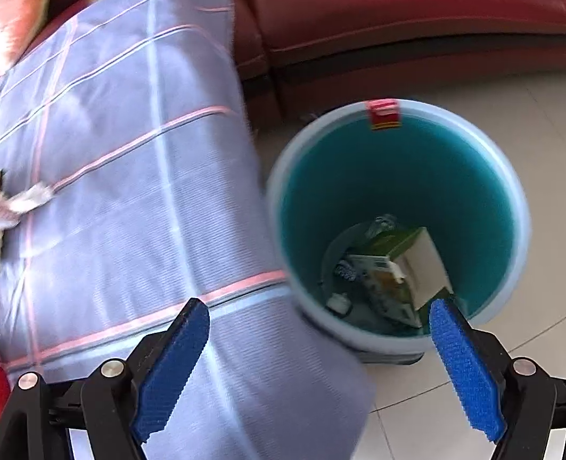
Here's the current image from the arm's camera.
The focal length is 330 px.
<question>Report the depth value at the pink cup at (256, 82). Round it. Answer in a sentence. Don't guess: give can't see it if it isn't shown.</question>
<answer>can't see it</answer>
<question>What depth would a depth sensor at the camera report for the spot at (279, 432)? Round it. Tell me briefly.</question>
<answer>Roughly 16 centimetres from the viewpoint.</answer>
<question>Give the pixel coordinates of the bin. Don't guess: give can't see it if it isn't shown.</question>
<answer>(511, 214)</answer>
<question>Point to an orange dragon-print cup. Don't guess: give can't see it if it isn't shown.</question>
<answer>can't see it</answer>
